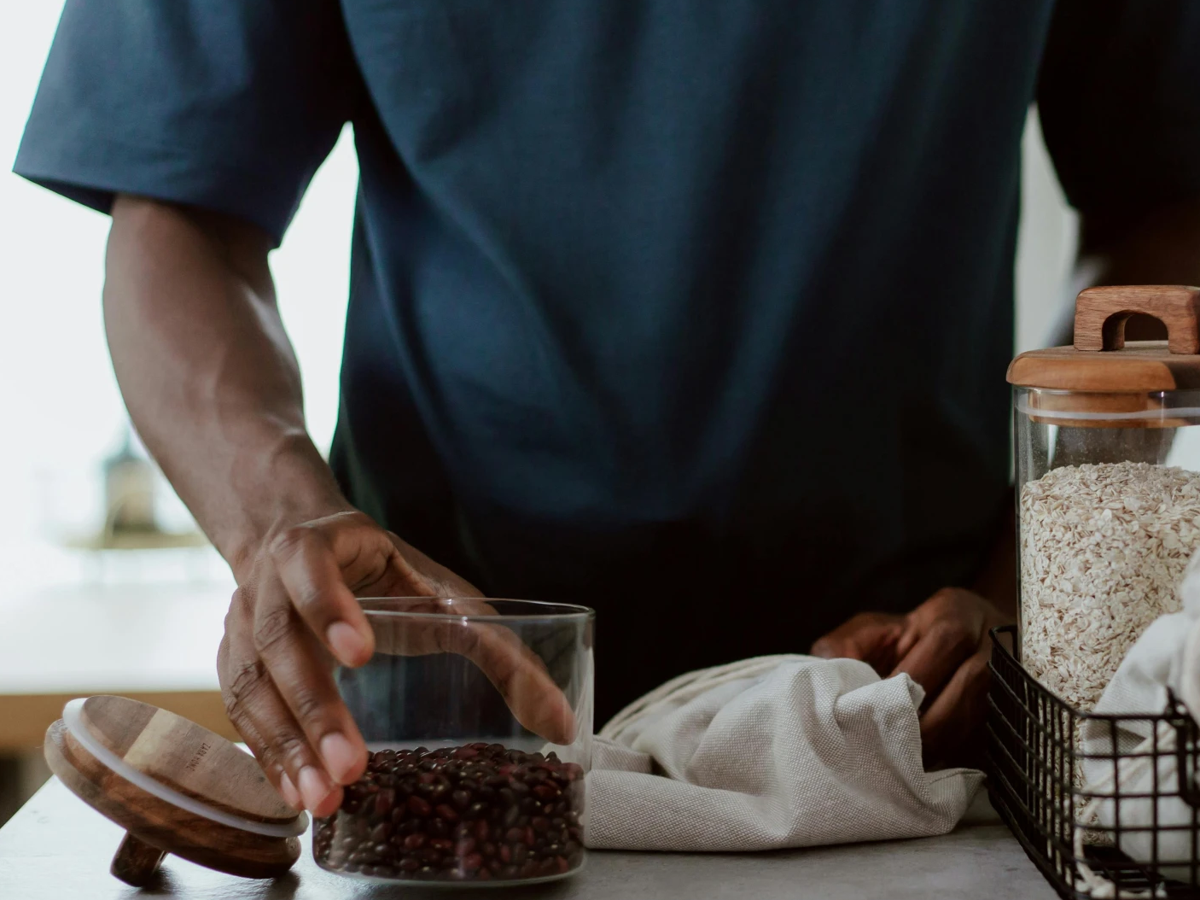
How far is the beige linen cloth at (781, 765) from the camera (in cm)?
70.0
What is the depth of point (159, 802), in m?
0.630
